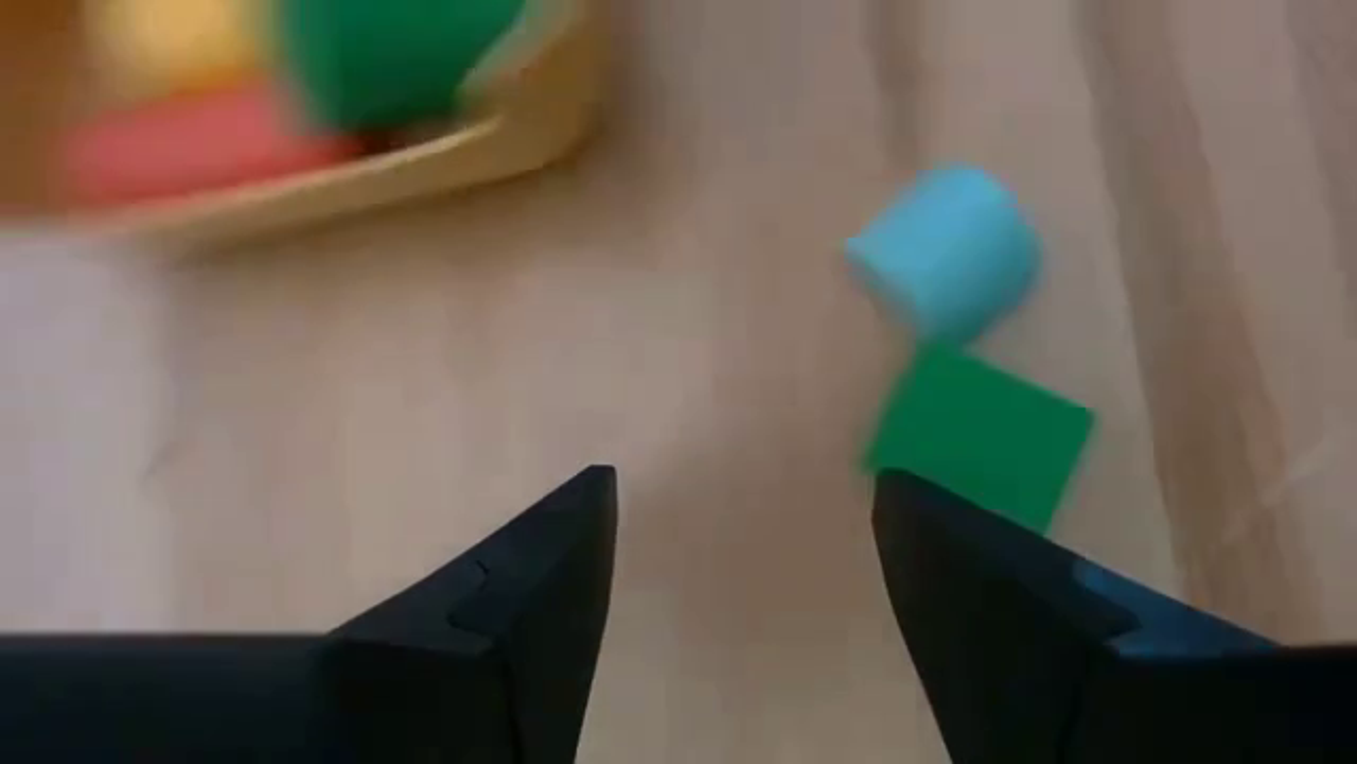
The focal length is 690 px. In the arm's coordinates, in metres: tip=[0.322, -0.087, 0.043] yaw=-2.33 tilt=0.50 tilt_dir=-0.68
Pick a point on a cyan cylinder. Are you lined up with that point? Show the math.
Cyan cylinder: pixel (948, 249)
Where the gripper would land: (738, 504)
Gap right in the picture ≈ 0.044 m
Gap up in the picture ≈ 0.053 m
Picture right, in the arm's axes = (cos(yaw), sin(yaw)) = (cos(-2.33), sin(-2.33)) = (-0.688, -0.725)
Picture up, in the arm's axes = (-sin(yaw), cos(yaw)) = (0.725, -0.688)
Move = gap right · picture right + gap up · picture up = 0.044 · (-0.688, -0.725) + 0.053 · (0.725, -0.688) = (0.008, -0.068) m
Target = tip + move = (0.322, -0.087) + (0.008, -0.068) = (0.330, -0.155) m
Distance to move = √(0.008² + (-0.068)²) = 0.068 m
Lined up (within 0.02 m)? 0.068 ≥ 0.02, so no
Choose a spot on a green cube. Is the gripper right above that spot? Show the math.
Green cube: pixel (978, 436)
Where the gripper would land: (738, 504)
Gap right in the picture ≈ 0.047 m
Gap up in the picture ≈ 0.013 m
Picture right, in the arm's axes = (cos(yaw), sin(yaw)) = (cos(-2.33), sin(-2.33)) = (-0.688, -0.725)
Picture up, in the arm's axes = (-sin(yaw), cos(yaw)) = (0.725, -0.688)
Move = gap right · picture right + gap up · picture up = 0.047 · (-0.688, -0.725) + 0.013 · (0.725, -0.688) = (-0.023, -0.043) m
Target = tip + move = (0.322, -0.087) + (-0.023, -0.043) = (0.299, -0.130) m
Distance to move = √((-0.023)² + (-0.043)²) = 0.049 m
Lined up (within 0.02 m)? 0.049 ≥ 0.02, so no
